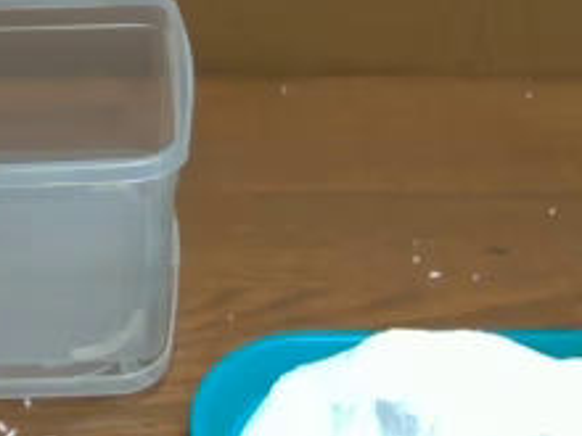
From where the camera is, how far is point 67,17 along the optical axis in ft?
1.36

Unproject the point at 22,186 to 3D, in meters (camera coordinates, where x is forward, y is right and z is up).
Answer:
(0.278, -0.090, 0.011)

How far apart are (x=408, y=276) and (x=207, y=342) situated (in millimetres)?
105

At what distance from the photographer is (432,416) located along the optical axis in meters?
0.28

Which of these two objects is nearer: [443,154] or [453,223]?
[453,223]

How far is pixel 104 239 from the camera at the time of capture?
303 mm

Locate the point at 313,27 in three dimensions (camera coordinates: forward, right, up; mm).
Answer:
(602, 13, 132)

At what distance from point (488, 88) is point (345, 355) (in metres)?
0.34

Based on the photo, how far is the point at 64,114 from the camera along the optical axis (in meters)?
0.44

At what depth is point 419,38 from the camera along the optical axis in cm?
61.2

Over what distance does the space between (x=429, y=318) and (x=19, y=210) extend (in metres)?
0.19

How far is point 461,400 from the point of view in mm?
285

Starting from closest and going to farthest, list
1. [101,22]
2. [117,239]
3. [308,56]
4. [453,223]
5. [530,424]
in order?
1. [530,424]
2. [117,239]
3. [101,22]
4. [453,223]
5. [308,56]

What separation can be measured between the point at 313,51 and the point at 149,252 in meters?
0.34

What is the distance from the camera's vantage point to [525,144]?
54.0 cm

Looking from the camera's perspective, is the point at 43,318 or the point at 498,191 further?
the point at 498,191

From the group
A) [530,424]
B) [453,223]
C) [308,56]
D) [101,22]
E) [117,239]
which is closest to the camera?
[530,424]

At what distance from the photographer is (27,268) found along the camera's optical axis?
30.5cm

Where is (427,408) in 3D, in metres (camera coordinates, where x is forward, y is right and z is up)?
(0.280, 0.041, -0.060)

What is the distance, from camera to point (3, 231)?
0.964ft

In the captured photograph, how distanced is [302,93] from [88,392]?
0.31m

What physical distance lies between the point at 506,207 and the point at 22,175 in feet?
0.93

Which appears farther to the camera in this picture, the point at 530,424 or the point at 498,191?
the point at 498,191
